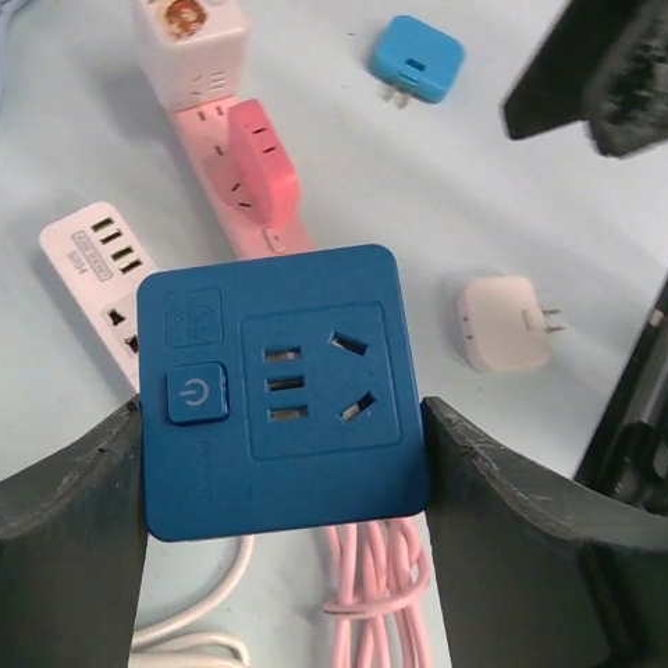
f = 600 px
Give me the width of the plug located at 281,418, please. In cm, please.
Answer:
5.7 cm, roughly.
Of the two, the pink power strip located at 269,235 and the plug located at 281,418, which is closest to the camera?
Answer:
The plug.
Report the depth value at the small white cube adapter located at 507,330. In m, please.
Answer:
0.403 m.
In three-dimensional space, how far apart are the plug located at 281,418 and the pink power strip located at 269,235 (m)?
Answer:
Best guess: 0.264 m.
